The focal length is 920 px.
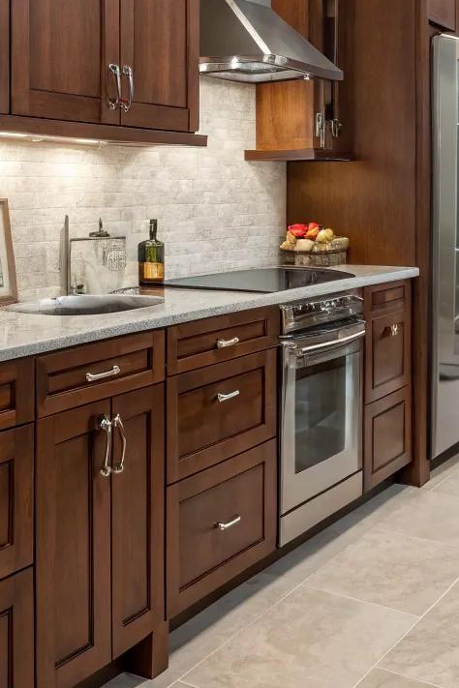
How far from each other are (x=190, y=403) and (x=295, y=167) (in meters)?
2.09

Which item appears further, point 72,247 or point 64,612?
point 72,247

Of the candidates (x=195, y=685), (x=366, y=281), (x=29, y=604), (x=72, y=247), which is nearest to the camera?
(x=29, y=604)

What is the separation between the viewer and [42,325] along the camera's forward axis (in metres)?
2.23

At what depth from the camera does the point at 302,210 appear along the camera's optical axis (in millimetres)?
4415

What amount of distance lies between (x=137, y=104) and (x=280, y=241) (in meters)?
1.76

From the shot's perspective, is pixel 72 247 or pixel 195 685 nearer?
pixel 195 685

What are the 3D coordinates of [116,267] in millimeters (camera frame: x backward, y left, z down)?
(-3132, 385, -261)

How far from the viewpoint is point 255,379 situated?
2.95m

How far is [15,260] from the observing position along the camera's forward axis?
2792 mm

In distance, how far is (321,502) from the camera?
3.46m

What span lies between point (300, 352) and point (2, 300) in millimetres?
1028

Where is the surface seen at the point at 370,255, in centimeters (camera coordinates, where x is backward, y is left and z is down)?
(-427, -64, -41)

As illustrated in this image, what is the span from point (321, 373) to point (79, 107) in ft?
4.50

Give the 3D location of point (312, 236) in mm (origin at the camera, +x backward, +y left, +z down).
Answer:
(-4180, -370, -488)

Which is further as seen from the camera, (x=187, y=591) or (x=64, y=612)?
(x=187, y=591)

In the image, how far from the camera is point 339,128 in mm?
4152

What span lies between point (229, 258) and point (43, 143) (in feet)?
4.26

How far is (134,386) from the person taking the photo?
2365mm

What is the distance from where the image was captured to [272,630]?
2.88 meters

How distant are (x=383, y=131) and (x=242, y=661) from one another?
7.87 feet

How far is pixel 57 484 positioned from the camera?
7.01 ft

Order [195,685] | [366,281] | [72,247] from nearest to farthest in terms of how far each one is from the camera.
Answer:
[195,685] < [72,247] < [366,281]
